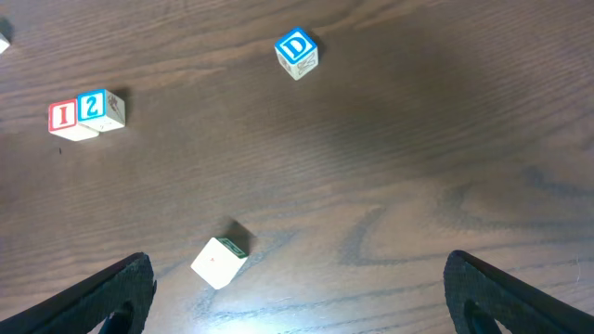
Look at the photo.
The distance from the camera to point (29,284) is 11 inches.
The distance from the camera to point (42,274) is 11 inches.
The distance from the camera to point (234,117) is 12 inches.
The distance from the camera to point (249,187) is 11 inches.
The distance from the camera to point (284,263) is 10 inches.
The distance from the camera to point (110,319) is 3 inches.
